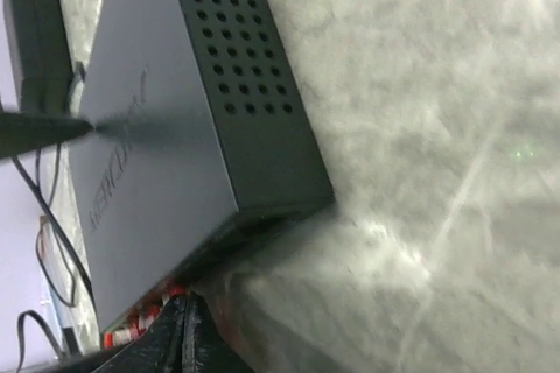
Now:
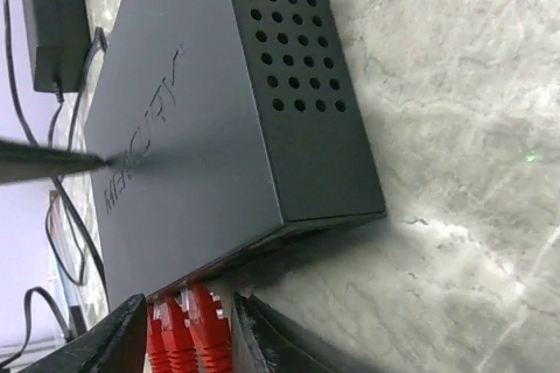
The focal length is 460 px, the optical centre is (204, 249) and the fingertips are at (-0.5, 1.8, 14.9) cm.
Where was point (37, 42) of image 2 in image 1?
[22, 74]
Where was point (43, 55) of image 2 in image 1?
[28, 87]
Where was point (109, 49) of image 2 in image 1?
[88, 78]
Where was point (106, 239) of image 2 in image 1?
[92, 256]
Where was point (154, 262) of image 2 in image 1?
[135, 268]
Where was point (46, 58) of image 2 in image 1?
[30, 90]
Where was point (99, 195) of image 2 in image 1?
[85, 216]
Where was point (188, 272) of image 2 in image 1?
[165, 273]
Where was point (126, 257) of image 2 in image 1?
[110, 267]
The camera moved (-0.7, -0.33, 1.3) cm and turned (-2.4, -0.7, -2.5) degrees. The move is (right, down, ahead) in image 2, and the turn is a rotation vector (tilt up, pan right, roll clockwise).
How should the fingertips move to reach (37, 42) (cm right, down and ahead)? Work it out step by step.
In image 1: (22, 74)
Lens distortion: small
Without the rotation = (22, 74) rotated by (2.4, 0.7, 2.5) degrees = (34, 45)
Disparity in x = 34 - 37 = -3 px, too small to triangulate
Depth by eye ≈ 30.4 cm
Right of the camera = (x - centre x) * depth / focal length = (37 - 204) * 30.4 / 460 = -11.0 cm
Down from the camera = (y - centre y) * depth / focal length = (42 - 249) * 30.4 / 460 = -13.7 cm
Offset = (right, down, depth) - fingertips = (-11.0, -13.7, 30.4) - (-0.5, 1.8, 14.9) = (-10.5, -15.5, 15.5) cm
Would the fingertips close on that exact spot? no
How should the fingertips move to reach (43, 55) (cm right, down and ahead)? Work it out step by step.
In image 1: (28, 87)
Lens distortion: small
Without the rotation = (28, 87) rotated by (2.4, 0.7, 2.5) degrees = (39, 58)
Disparity in x = 39 - 43 = -4 px, too small to triangulate
Depth by eye ≈ 31.3 cm
Right of the camera ≈ -11.0 cm
Down from the camera ≈ -13.4 cm
Offset = (right, down, depth) - fingertips = (-11.0, -13.4, 31.3) - (-0.5, 1.8, 14.9) = (-10.5, -15.2, 16.4) cm
Would the fingertips close on that exact spot? no
